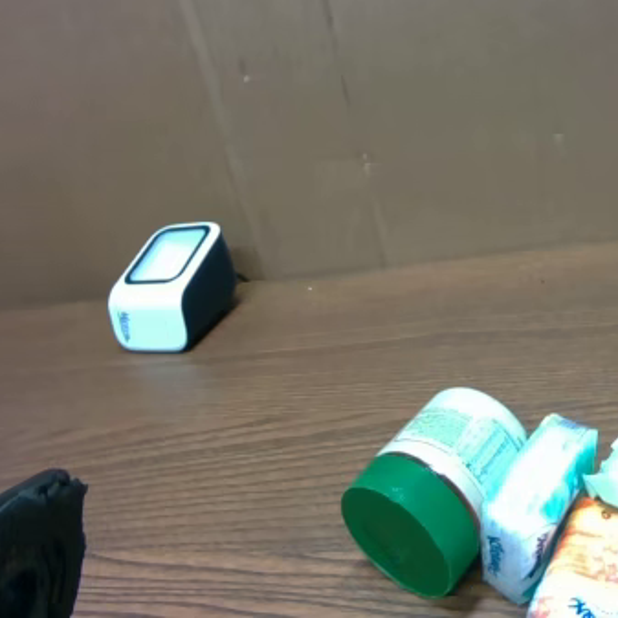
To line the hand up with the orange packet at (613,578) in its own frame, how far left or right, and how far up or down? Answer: right by 3.6 in; down by 5.6 in
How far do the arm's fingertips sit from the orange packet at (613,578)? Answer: 7.8 in
